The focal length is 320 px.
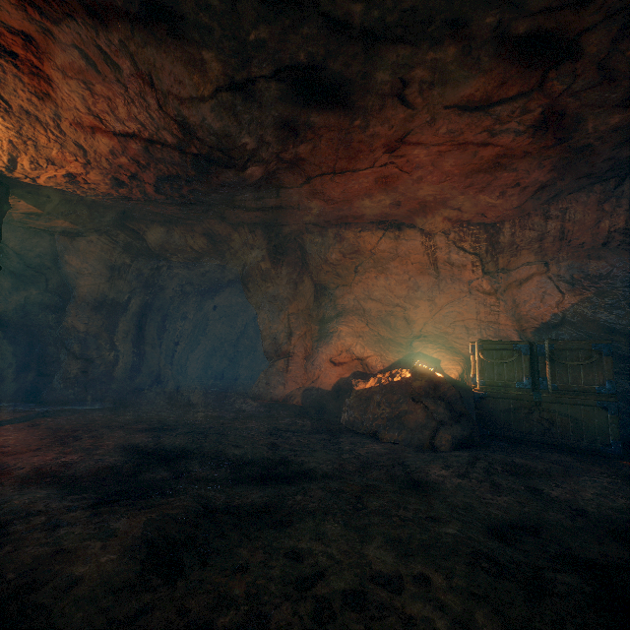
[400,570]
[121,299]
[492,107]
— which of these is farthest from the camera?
[121,299]

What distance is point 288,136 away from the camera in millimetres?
4844

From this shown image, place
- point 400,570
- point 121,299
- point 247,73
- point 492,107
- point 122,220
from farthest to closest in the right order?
point 121,299 → point 122,220 → point 492,107 → point 247,73 → point 400,570

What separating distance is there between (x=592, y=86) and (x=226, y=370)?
58.1 feet

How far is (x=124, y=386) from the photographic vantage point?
9.88m

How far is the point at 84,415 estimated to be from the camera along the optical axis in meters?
7.27

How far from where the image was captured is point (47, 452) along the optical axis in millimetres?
4609

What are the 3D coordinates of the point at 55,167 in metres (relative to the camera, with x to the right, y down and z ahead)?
(-4.70, -2.66, 5.70)

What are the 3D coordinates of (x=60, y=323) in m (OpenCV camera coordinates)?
(-8.49, 0.28, 10.52)

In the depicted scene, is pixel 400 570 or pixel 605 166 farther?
pixel 605 166

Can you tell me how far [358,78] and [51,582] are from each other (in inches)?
217

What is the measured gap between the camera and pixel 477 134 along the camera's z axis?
4770mm

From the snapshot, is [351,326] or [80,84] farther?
[351,326]

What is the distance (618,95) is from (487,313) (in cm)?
584

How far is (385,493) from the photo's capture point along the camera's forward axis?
3.42 meters

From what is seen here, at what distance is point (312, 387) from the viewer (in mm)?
9383

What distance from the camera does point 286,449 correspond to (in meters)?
4.90

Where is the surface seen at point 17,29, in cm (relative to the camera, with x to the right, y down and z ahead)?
(-369, -354, 390)

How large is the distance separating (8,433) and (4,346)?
689 centimetres

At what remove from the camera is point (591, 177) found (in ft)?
20.3

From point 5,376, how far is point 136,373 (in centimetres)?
363

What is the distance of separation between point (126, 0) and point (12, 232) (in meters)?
9.30

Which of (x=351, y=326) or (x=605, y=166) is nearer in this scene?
(x=605, y=166)
